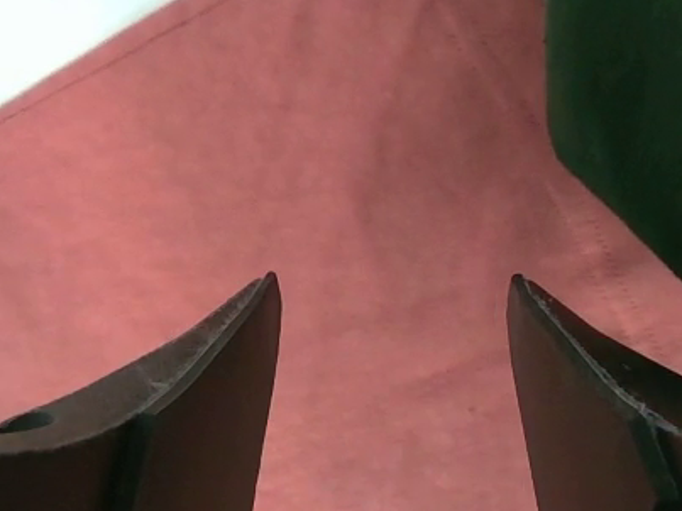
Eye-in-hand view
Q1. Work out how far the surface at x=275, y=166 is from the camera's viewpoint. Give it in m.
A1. ~0.193 metres.

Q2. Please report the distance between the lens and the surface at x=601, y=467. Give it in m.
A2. ~0.081 metres.

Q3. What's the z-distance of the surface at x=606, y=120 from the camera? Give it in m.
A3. ~0.113 metres.

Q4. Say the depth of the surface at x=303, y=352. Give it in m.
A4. ~0.204 metres.

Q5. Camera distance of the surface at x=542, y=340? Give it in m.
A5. ~0.113 metres.

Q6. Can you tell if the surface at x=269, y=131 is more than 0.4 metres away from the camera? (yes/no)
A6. No.

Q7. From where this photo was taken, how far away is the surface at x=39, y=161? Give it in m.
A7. ~0.210 metres.

